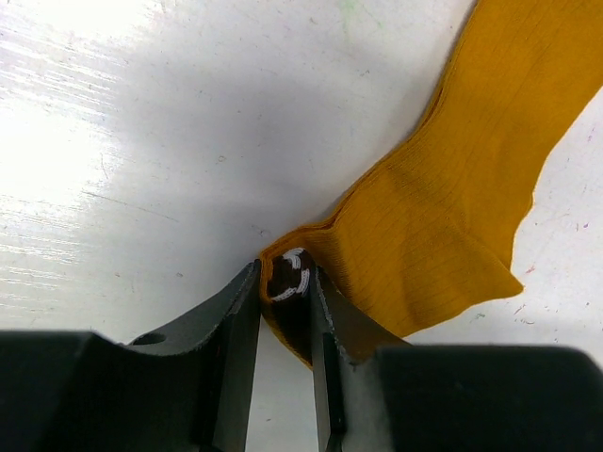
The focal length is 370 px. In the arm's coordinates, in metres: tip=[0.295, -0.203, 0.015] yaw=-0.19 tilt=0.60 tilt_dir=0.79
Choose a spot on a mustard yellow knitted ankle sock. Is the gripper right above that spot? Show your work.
Mustard yellow knitted ankle sock: pixel (415, 245)
Going straight down, the gripper lands at: (284, 271)
Offset right in the image ≈ 0.062 m
Offset up in the image ≈ 0.003 m
Image right, in the arm's axes = (cos(yaw), sin(yaw)) = (cos(-0.19), sin(-0.19)) = (0.982, -0.189)
Image up, in the arm's axes = (-sin(yaw), cos(yaw)) = (0.189, 0.982)
Move = offset right · image right + offset up · image up = 0.062 · (0.982, -0.189) + 0.003 · (0.189, 0.982) = (0.061, -0.009) m
Target = tip + move = (0.295, -0.203) + (0.061, -0.009) = (0.356, -0.212) m
Distance to move = √(0.061² + (-0.009)²) = 0.062 m
Lined up (within 0.02 m)? 0.062 ≥ 0.02, so no
